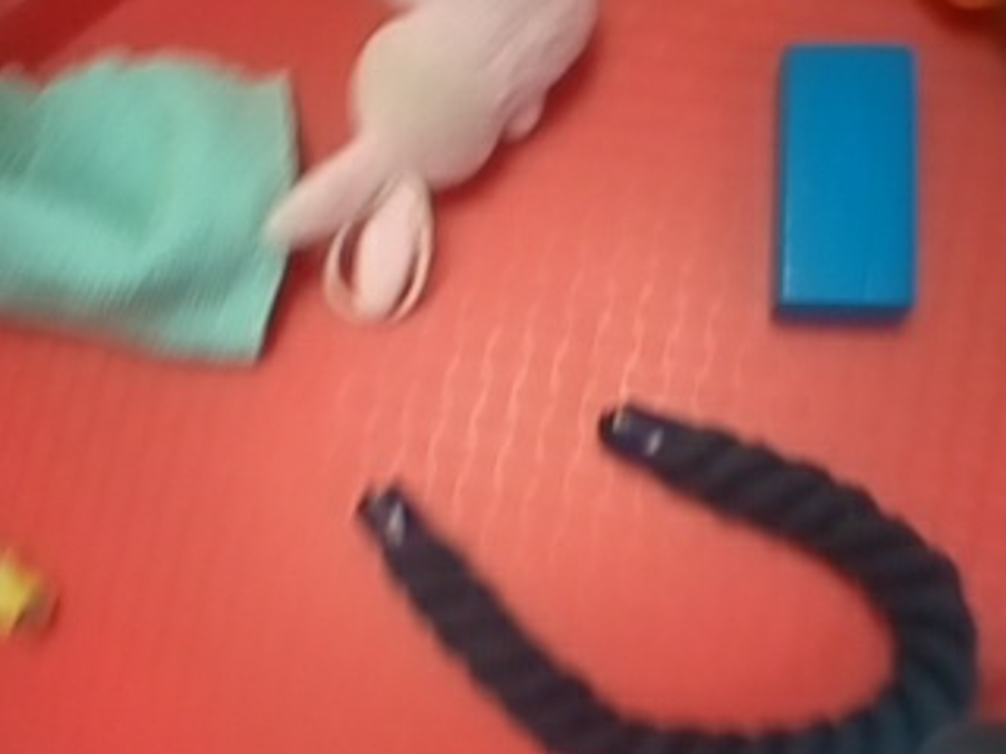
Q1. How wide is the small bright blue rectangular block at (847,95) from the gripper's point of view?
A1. ~2.9 centimetres

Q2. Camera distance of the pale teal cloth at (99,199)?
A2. ~23.9 centimetres

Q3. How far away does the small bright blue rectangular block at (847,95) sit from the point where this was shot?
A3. ~22.7 centimetres

